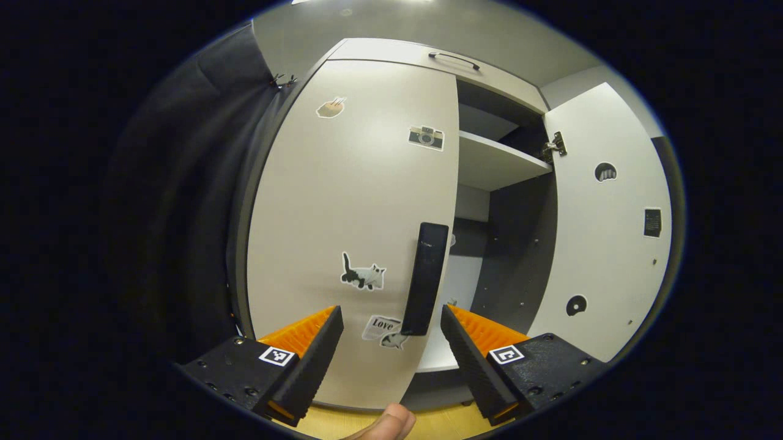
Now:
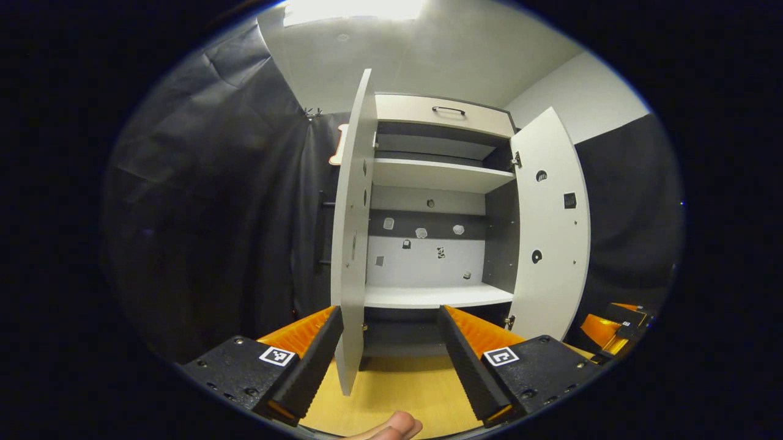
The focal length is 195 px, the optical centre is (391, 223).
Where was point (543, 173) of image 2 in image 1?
[609, 169]
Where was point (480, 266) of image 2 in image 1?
[471, 293]
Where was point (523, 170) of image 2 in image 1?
[570, 160]
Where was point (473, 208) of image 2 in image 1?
[469, 209]
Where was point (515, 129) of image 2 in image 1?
[548, 106]
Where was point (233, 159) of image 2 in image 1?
[159, 128]
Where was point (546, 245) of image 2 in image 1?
[597, 292]
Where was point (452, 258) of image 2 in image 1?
hidden
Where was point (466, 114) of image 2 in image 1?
[480, 70]
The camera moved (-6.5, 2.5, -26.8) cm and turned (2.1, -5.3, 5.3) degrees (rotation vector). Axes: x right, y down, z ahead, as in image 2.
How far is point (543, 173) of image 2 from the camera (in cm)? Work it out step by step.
Match in image 1: (609, 169)
Lens distortion: too large to triangulate
Estimated depth ≈ 38.0 cm
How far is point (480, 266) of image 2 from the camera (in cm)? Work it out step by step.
Match in image 1: (471, 293)
Lens distortion: too large to triangulate
Estimated depth ≈ 77.5 cm
